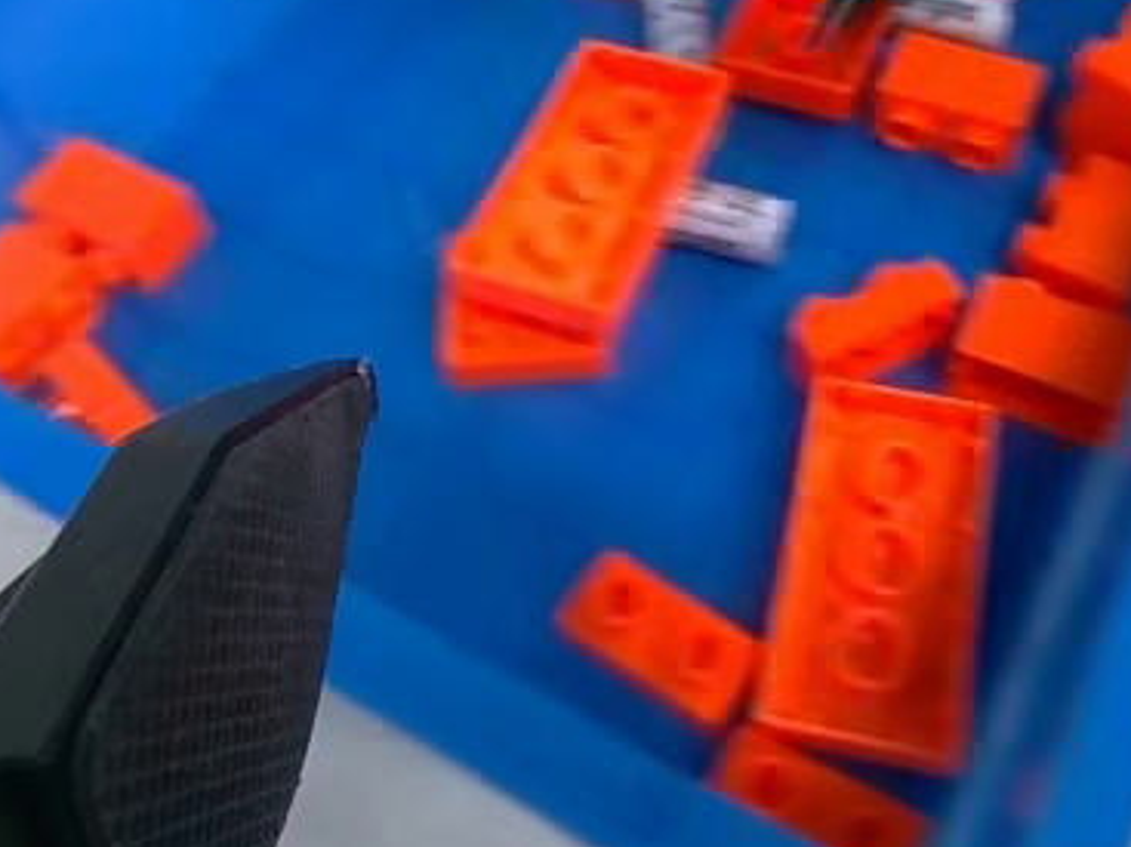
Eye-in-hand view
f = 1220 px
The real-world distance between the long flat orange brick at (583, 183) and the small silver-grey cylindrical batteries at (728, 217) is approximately 0.029 m.
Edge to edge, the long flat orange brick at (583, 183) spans 0.031 m.
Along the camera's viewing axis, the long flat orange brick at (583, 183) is 0.228 m out.
